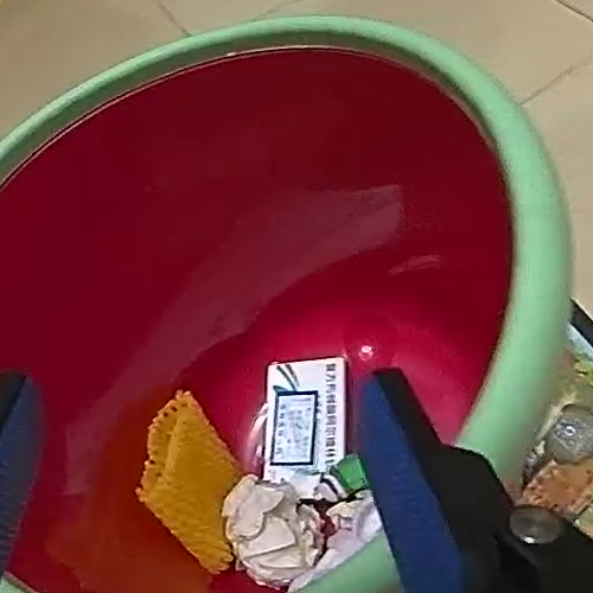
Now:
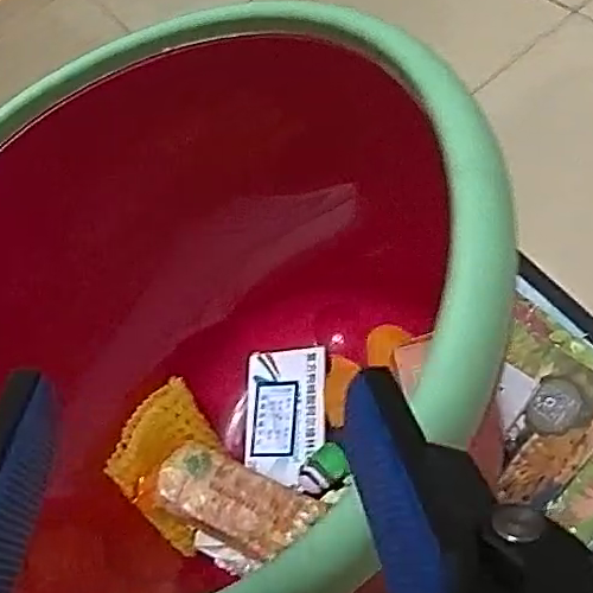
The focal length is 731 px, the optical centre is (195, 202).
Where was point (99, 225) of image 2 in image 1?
[145, 222]
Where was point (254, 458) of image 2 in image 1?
[273, 467]
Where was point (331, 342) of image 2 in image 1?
[359, 352]
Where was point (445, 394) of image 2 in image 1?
[498, 423]
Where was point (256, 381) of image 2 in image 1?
[275, 390]
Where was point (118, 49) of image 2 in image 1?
[181, 49]
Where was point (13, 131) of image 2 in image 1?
[68, 122]
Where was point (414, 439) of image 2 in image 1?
on the gripper
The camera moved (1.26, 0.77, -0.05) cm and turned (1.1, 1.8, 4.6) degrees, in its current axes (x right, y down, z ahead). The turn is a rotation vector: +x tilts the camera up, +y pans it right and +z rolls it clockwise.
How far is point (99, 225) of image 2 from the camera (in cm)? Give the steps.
Same point in image 1: (145, 222)
Lens distortion: small
With the camera's turn undone = (145, 222) rotated by (-1.1, -1.8, -4.6) degrees = (124, 241)
Parallax in x = 124 - 99 = 25 px
Pixels from centre = 124 - 195 = -71 px
Depth = (focal length * move right - pixels from centre * move ahead) / parallax = (731 * 1.26 - (-71) * (-0.05)) / 25 = (921.06 - 3.55) / 25 = 917.51 / 25 = 36.7 cm
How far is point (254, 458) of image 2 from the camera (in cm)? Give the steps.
Same point in image 1: (273, 467)
Lens distortion: too large to triangulate
Depth by eye ~ 40.9 cm
